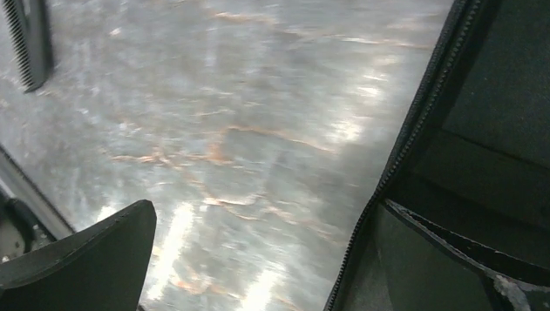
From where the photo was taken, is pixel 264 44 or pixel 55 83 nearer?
pixel 264 44

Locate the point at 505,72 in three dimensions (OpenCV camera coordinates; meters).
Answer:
(0.076, -0.027, 0.125)

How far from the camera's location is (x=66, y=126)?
0.278 metres

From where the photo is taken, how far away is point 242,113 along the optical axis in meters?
0.190

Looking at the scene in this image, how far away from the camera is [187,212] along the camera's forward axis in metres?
0.221

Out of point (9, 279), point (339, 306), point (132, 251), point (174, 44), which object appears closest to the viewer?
point (9, 279)

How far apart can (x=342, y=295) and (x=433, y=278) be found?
0.079 metres

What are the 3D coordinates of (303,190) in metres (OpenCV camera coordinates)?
(0.014, 0.016, 0.178)

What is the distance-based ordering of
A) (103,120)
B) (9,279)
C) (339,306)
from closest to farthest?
(9,279), (339,306), (103,120)

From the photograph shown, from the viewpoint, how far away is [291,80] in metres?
0.173

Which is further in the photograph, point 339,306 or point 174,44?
point 174,44

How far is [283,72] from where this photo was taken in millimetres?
175

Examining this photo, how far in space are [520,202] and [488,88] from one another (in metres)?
0.040

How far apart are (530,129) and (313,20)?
0.092m

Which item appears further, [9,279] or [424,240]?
[424,240]

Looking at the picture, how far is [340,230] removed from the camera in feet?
0.559

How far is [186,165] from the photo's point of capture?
0.711 feet

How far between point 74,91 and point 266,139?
0.541ft

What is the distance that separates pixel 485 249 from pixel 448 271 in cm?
1.2

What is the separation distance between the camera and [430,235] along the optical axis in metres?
0.102

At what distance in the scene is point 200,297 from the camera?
22.6 cm

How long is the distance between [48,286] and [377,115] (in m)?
0.126

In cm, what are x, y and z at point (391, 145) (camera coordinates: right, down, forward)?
(4.7, -0.4, 15.3)
